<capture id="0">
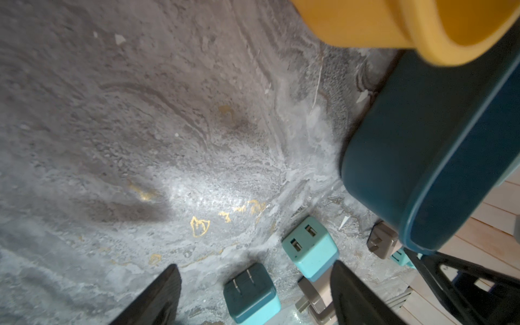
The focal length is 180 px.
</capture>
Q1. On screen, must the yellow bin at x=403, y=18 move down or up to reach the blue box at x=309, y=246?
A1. down

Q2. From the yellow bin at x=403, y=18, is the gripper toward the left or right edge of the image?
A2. left

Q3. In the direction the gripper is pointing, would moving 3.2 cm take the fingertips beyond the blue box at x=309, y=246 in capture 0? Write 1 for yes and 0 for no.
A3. 0

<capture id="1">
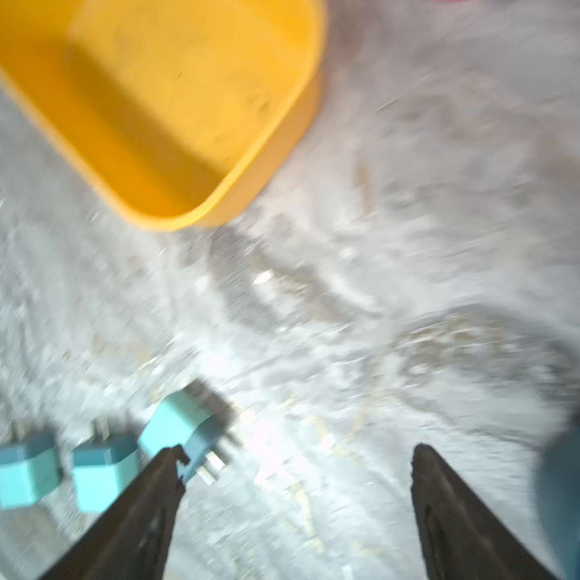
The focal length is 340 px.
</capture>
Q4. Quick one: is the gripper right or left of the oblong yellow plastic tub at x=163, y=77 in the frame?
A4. right

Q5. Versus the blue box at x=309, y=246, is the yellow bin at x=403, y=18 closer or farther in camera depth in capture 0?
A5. closer

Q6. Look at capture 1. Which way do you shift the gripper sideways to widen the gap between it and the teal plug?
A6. right

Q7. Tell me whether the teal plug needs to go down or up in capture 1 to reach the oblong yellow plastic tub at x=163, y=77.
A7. up

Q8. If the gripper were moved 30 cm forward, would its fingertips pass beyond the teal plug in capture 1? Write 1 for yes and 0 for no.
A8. 1

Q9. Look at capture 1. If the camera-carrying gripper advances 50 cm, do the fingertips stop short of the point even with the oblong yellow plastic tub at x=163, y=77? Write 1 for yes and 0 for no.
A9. 0

